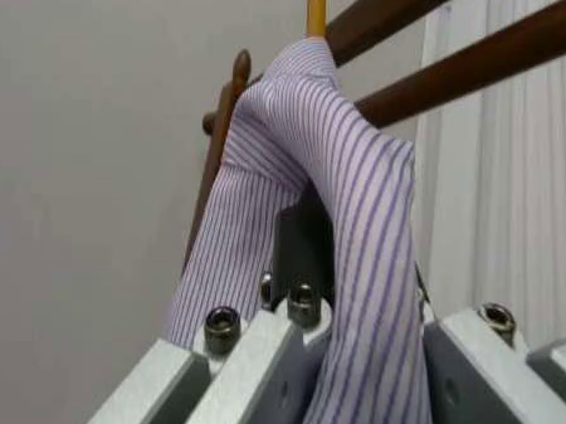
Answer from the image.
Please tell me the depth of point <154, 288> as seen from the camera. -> Roughly 59.0 centimetres.
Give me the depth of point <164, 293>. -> Roughly 59.6 centimetres.
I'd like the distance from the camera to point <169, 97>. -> Roughly 62.9 centimetres.
